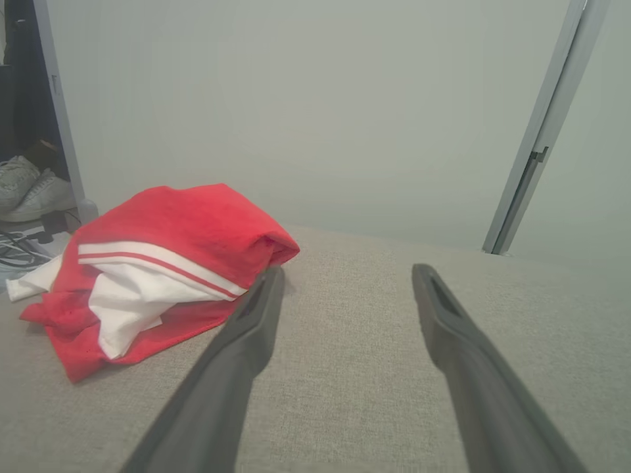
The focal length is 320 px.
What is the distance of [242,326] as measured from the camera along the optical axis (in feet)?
0.264

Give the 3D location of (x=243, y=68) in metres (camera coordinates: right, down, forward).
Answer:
(-0.137, -0.323, 0.654)

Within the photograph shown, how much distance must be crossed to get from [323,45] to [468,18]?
269mm

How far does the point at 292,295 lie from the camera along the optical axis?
0.319 meters

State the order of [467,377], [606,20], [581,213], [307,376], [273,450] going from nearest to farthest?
1. [467,377]
2. [273,450]
3. [307,376]
4. [606,20]
5. [581,213]

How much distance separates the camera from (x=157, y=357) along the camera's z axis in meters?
0.247

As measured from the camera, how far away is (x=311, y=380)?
0.756ft

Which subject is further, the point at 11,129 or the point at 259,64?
the point at 11,129

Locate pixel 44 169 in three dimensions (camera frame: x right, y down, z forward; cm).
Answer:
(-99.4, -24.4, 128.7)

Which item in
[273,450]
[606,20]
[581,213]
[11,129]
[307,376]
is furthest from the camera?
[11,129]

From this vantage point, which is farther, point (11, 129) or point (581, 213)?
point (11, 129)

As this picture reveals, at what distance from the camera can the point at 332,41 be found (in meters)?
0.613

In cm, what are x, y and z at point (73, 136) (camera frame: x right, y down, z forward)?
(-52.3, -21.7, 75.8)

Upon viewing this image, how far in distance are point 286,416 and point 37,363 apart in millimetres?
185

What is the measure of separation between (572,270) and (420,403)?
14.73 inches

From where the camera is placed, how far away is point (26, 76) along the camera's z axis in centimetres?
127.9

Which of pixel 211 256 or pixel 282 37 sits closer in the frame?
pixel 211 256

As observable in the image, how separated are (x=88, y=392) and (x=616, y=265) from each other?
1.034 m

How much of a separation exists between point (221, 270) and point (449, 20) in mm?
611

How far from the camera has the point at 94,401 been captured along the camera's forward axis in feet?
0.708

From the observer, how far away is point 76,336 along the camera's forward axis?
25.7 centimetres

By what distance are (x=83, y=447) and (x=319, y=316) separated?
17.8 centimetres

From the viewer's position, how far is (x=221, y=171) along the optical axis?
0.749 meters
